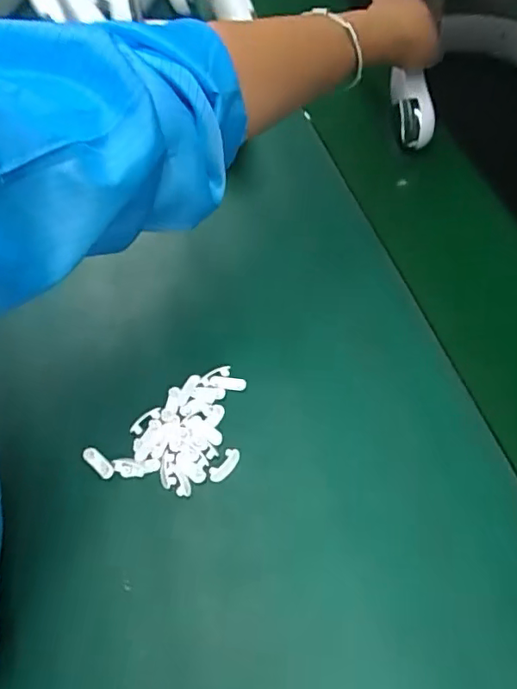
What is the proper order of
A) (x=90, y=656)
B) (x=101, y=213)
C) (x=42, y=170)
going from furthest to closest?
1. (x=90, y=656)
2. (x=101, y=213)
3. (x=42, y=170)

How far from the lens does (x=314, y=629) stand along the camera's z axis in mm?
374

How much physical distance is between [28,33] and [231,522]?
319 mm

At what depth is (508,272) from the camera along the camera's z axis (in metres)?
0.553

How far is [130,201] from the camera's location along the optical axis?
294mm

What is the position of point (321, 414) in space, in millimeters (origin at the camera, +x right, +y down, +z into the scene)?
(49, 54, 420)

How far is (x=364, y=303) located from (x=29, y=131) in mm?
336

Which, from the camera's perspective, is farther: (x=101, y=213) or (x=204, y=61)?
(x=204, y=61)

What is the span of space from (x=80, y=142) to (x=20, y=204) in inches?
1.72

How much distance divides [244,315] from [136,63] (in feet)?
0.858

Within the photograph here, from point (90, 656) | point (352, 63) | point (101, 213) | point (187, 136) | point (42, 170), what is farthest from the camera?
point (352, 63)

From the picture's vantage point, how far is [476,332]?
0.570 metres

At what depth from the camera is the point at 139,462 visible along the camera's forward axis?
1.304 feet

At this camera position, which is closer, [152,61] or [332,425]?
[152,61]

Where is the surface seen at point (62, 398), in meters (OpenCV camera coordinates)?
(-0.202, 0.055, 0.563)

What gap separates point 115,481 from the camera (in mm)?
392

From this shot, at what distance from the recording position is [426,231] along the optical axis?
1.963 feet

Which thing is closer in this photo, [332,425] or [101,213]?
[101,213]

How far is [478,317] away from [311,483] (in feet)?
0.939

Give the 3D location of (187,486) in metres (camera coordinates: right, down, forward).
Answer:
(-0.050, 0.100, 0.387)

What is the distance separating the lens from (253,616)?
14.82 inches

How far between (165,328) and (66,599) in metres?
0.248

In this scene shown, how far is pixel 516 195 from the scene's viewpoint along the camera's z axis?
3.173 feet
